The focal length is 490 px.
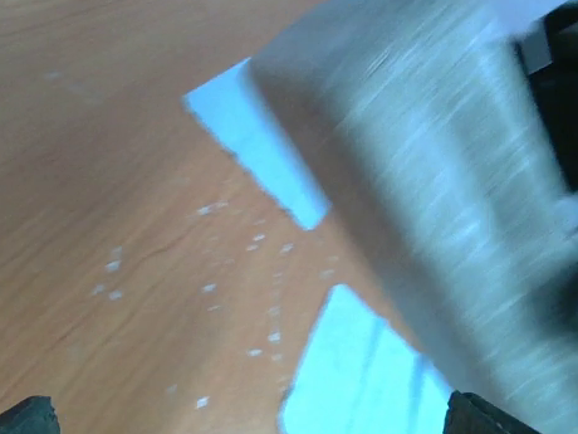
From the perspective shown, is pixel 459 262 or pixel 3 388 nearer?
pixel 459 262

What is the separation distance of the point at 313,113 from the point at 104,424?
0.180m

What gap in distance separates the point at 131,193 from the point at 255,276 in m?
0.095

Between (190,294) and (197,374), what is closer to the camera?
(197,374)

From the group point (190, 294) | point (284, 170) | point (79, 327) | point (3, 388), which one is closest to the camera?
point (3, 388)

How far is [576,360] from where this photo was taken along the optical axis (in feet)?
0.413

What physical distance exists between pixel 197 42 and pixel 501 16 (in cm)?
46.8

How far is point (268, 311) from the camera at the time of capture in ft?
1.013

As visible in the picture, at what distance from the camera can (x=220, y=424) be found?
0.246m

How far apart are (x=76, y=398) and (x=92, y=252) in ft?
0.249

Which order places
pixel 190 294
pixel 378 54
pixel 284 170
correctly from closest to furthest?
pixel 378 54
pixel 190 294
pixel 284 170

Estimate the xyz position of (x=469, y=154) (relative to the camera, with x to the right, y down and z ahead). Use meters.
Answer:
(0.035, -0.012, 0.101)

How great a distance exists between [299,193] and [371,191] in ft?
0.977

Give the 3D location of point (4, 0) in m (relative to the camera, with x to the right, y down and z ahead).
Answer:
(-0.179, -0.136, 0.299)

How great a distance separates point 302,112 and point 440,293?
49 mm

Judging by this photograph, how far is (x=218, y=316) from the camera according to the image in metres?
0.281

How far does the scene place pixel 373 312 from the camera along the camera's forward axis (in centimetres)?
37.8

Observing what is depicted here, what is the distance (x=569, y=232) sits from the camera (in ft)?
0.366

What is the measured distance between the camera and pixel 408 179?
9.9cm

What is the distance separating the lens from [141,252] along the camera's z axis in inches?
10.60

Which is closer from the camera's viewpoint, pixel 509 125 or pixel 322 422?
pixel 509 125

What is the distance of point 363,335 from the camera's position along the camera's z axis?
1.169ft

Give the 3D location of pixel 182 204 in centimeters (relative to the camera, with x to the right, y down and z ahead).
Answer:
(-6.7, -0.8, 30.8)
